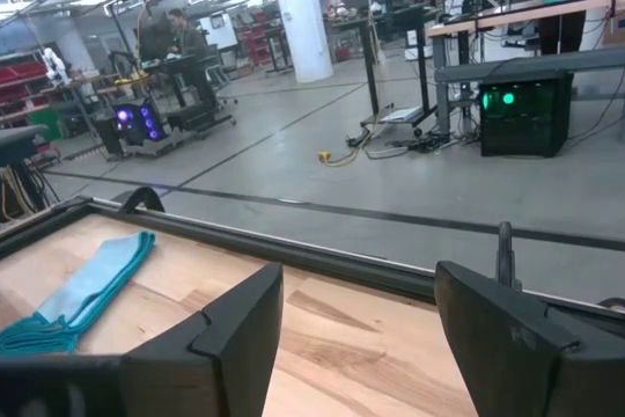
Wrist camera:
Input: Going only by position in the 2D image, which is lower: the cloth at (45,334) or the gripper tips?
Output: In the 2D image, the cloth at (45,334) appears lower than the gripper tips.
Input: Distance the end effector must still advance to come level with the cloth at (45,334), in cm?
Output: Estimated 21.7 cm.
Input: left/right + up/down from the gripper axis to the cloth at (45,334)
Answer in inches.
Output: It's 11.7 in to the left and 7.7 in down.
